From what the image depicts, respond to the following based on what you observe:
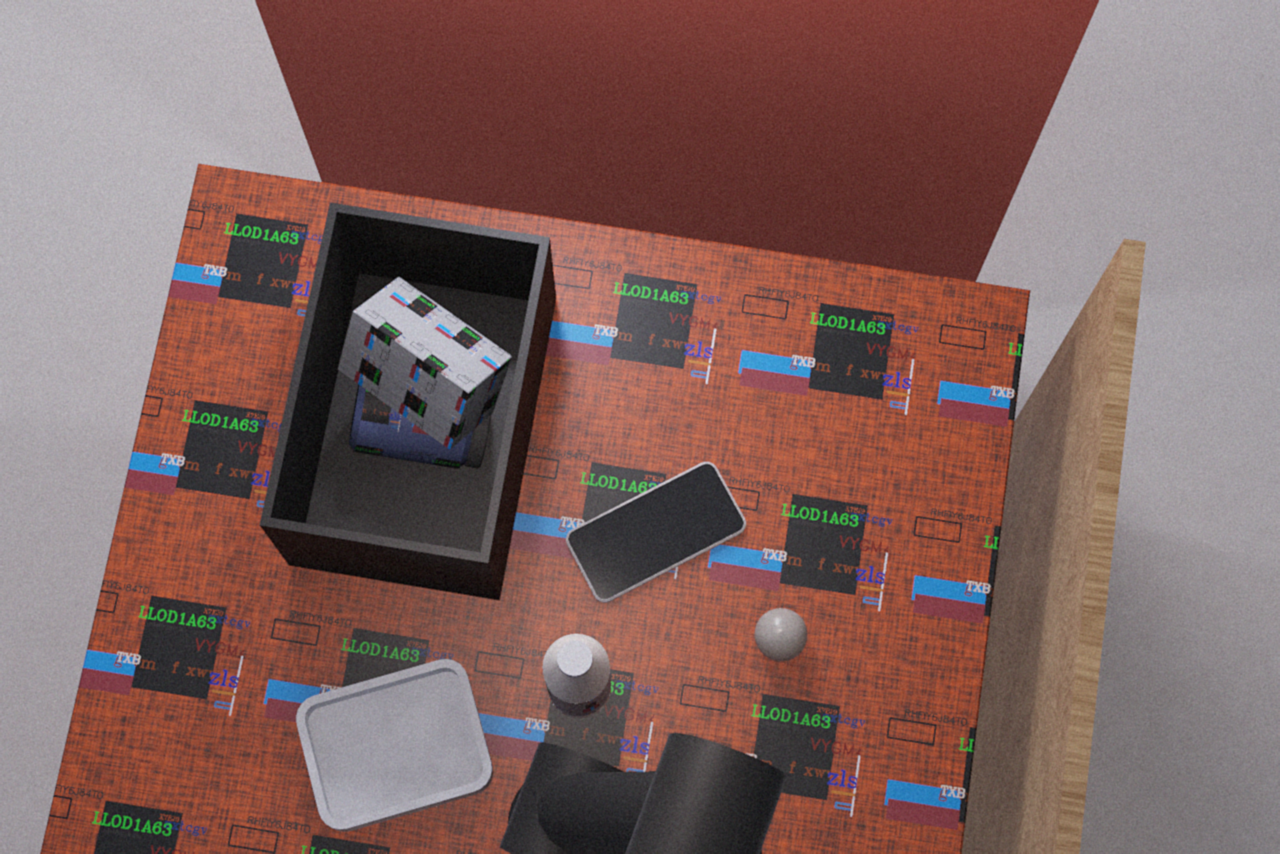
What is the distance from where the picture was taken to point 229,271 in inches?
85.88

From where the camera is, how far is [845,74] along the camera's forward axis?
232.2 cm

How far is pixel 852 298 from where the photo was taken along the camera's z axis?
217.4 cm

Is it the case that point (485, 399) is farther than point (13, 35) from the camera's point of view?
No

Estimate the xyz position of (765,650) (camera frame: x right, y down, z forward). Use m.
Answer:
(0.114, 0.203, 2.049)

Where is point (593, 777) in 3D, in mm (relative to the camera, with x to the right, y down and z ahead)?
(-36, 275, 1769)

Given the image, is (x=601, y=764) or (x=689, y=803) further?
(x=601, y=764)

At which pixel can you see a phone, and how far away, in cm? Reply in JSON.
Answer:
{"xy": [655, 532], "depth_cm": 210.5}

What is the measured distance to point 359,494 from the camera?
2.12 m

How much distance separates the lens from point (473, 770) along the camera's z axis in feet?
6.73

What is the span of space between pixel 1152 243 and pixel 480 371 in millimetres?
1348

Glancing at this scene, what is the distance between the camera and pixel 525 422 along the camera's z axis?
2.06m

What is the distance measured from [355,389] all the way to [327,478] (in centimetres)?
9.0

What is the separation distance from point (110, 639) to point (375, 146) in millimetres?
856

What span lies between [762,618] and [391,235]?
48.5 centimetres

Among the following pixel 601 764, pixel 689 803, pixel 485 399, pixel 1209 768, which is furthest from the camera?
pixel 1209 768

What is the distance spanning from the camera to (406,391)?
6.570 feet

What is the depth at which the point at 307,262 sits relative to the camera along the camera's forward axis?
2.18 meters

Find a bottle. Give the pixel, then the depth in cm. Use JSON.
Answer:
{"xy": [577, 675], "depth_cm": 191.8}
